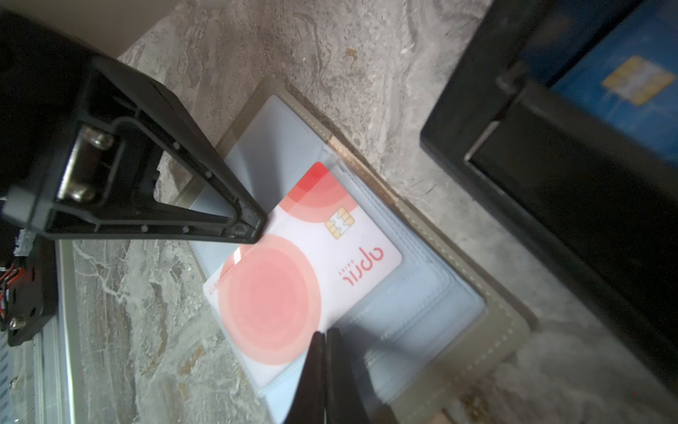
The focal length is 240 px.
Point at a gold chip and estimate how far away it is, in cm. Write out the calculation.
Pixel: (339, 222)
Endpoints: (330, 232), (349, 213)
Apparent size = sqrt((349 - 330)**2 + (232 - 213)**2) = 27 px
Physical size ~ 1.1 cm
Depth = focal length * physical size / apparent size = 240 * 1.1 / 27 = 9.8 cm
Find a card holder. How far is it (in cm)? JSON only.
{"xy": [502, 330], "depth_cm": 7.7}
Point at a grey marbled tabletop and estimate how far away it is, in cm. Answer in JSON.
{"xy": [330, 55], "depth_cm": 13.0}
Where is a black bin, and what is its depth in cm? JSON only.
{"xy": [550, 176], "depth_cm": 5.2}
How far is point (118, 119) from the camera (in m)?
0.08
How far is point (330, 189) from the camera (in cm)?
10.7
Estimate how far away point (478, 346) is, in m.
0.08
